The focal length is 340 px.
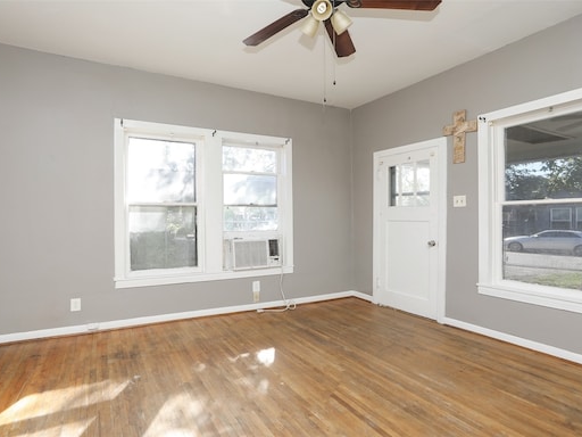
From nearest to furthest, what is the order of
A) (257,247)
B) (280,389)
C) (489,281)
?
(280,389) < (489,281) < (257,247)

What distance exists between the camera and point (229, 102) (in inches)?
162

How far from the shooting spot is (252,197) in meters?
4.35

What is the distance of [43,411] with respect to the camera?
1.97m

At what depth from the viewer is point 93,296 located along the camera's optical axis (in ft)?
10.9

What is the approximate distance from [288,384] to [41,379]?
1.78 meters

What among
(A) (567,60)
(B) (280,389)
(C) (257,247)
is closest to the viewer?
(B) (280,389)

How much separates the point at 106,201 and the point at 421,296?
3675 mm

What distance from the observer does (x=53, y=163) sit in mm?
3179

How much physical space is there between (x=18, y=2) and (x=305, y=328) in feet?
12.2

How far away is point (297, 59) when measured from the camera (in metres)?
3.46

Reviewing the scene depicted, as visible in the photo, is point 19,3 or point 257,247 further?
point 257,247

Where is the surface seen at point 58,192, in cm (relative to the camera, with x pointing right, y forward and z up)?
(-228, 319, 25)

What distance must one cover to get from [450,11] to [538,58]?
972 mm

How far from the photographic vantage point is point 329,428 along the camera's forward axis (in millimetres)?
1889

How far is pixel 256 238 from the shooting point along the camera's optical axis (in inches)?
170

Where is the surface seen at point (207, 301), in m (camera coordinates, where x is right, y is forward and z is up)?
(-1.00, 3.95, -0.98)

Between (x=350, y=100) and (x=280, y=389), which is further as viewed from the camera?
(x=350, y=100)

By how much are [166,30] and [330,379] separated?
311cm

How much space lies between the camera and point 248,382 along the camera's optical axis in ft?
7.79

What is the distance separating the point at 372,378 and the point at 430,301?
5.86 feet

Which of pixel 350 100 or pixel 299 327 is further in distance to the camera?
pixel 350 100

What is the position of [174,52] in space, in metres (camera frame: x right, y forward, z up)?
(-1.14, 3.24, 1.61)
